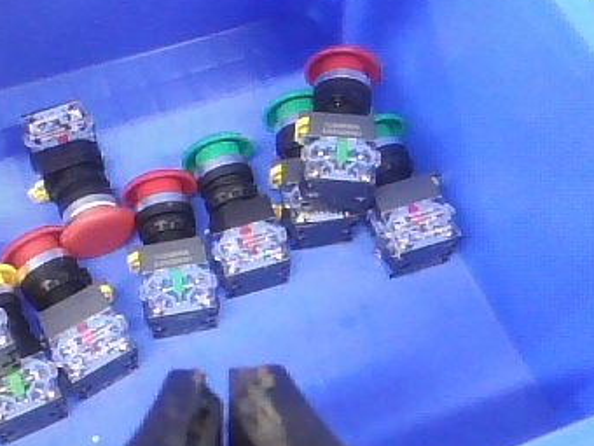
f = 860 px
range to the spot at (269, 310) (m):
0.423
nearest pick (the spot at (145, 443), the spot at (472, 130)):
spot at (145, 443)
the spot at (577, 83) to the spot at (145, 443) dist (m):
0.277
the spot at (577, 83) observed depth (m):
0.328
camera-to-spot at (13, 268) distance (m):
0.392
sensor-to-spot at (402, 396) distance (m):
0.408
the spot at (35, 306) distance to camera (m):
0.393
